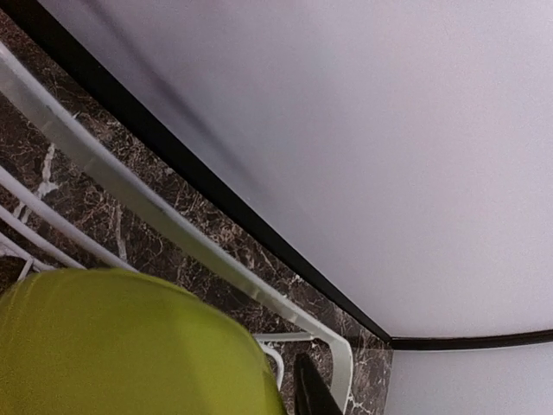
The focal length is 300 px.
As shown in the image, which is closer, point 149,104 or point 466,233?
point 149,104

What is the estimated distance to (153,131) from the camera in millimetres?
194

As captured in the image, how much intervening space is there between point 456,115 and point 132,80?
211mm

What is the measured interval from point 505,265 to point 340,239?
21.7cm

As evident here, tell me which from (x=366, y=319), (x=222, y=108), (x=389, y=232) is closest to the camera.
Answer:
(x=222, y=108)

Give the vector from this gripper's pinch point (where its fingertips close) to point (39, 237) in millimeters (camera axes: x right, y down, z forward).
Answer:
(-120, -39, 27)

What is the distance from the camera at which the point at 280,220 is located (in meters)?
0.293

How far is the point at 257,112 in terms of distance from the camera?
186 millimetres

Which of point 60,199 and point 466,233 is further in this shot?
point 466,233

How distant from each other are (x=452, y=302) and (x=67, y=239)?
51.0 centimetres

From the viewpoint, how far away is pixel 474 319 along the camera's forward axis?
47.4 cm

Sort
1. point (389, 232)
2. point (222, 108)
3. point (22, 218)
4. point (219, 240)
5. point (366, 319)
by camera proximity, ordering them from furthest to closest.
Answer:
point (366, 319), point (389, 232), point (219, 240), point (222, 108), point (22, 218)

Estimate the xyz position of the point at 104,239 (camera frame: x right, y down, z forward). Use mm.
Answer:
(-95, 18, 151)

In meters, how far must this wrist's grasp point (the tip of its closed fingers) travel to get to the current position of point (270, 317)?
0.184

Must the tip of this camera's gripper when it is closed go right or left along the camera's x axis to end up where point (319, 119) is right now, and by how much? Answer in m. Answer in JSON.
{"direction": "right", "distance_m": 0.029}

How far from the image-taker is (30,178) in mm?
118

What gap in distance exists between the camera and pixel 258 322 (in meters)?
0.255

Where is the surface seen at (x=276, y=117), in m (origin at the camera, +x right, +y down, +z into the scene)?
(0.005, -0.059, 0.185)

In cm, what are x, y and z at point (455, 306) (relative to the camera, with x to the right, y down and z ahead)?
(32.1, 16.9, 42.2)

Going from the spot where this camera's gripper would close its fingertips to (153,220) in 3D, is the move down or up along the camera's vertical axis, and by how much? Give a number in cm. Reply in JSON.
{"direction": "up", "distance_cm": 4.7}

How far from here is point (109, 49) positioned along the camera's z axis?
156 millimetres

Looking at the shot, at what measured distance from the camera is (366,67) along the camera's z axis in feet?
0.459

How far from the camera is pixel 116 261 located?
6.13 inches

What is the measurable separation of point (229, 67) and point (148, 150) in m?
0.076

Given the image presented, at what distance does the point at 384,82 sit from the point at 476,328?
2.238ft

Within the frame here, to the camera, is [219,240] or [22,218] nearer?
[22,218]

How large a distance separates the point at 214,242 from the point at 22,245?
0.457 ft
